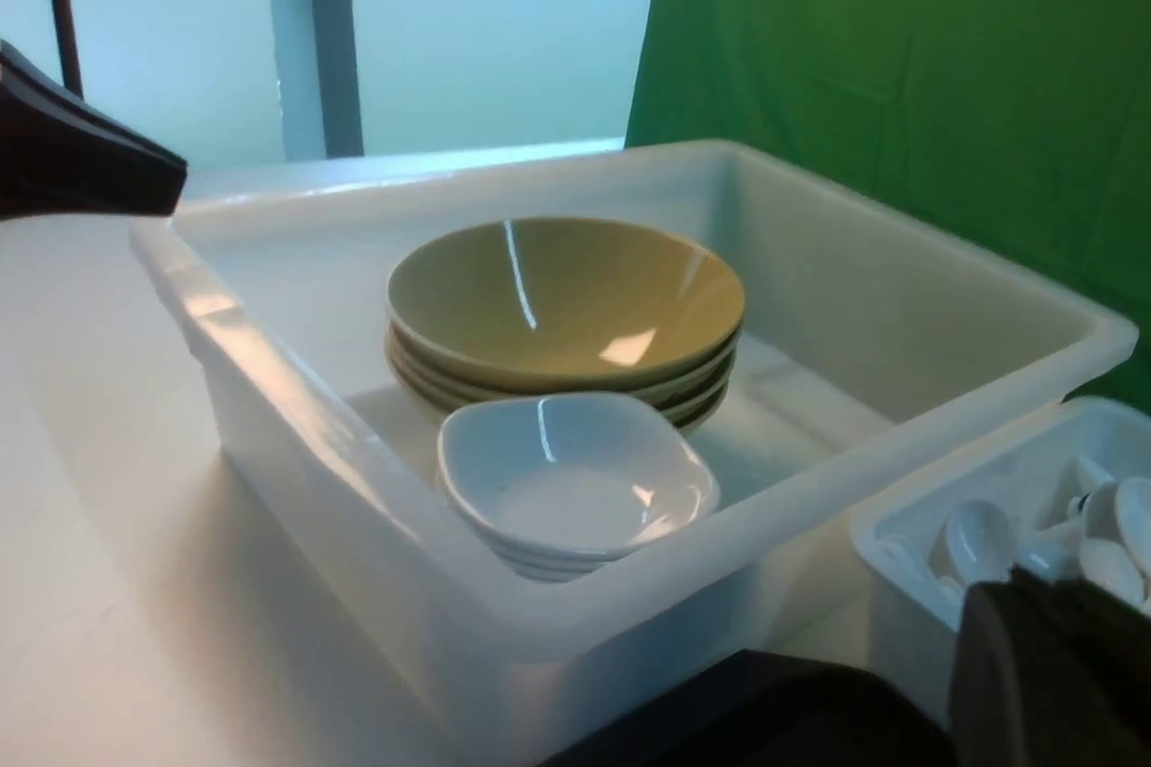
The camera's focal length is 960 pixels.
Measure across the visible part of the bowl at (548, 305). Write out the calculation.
Actual span ≈ 22.6 cm
Endpoints: (388, 305), (744, 305)
Span in the image = 744 − 388 = 356 px
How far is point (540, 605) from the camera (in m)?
0.343
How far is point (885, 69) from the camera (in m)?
0.785
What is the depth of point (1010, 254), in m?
0.729
